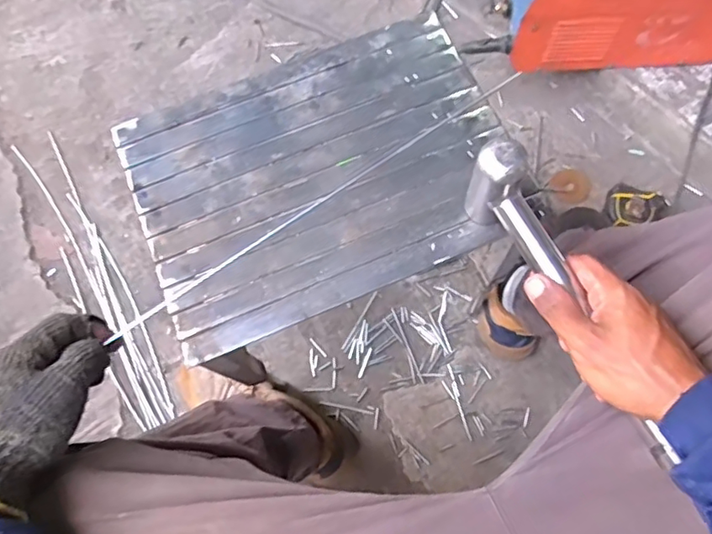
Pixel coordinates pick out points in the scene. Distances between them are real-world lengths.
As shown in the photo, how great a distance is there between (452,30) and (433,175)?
0.66 m

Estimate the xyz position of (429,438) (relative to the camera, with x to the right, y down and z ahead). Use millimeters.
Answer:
(108, 250, 798)

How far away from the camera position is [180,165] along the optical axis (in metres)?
0.52

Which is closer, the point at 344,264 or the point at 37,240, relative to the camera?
the point at 344,264

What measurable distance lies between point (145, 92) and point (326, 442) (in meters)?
0.72

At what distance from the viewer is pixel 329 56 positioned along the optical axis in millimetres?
552

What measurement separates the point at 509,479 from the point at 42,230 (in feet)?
2.90

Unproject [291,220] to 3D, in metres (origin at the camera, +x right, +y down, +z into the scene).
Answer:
(-0.059, -0.042, 0.498)

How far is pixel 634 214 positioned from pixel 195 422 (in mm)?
710

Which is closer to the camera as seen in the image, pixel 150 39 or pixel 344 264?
pixel 344 264

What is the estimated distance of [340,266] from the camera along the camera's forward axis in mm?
482

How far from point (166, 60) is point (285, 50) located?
8.98 inches

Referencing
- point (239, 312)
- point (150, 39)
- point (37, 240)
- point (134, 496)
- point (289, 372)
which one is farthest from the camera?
point (150, 39)

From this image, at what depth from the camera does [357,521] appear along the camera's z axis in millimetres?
380

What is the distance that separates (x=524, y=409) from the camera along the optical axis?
0.81m

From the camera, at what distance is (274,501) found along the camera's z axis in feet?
1.25

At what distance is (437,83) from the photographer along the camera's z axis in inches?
21.06

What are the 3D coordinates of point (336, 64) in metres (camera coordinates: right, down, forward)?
(-0.019, -0.204, 0.549)

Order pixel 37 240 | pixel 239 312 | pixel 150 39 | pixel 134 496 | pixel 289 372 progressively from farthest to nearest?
pixel 150 39 → pixel 37 240 → pixel 289 372 → pixel 239 312 → pixel 134 496

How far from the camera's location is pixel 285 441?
634 millimetres

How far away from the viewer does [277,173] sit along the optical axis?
1.691ft

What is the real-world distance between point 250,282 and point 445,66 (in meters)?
0.29

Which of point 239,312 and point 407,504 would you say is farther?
point 239,312
